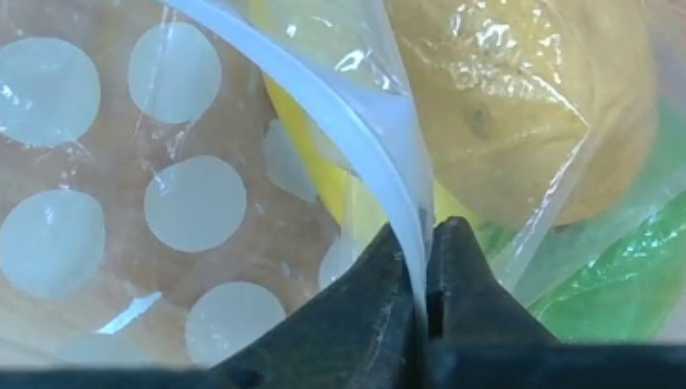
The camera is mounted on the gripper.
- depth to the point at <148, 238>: 26.1 cm
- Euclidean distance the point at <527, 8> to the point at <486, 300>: 8.7 cm
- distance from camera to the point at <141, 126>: 26.0 cm
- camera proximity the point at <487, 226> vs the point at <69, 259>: the point at <487, 226>
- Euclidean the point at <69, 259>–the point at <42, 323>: 2.1 cm
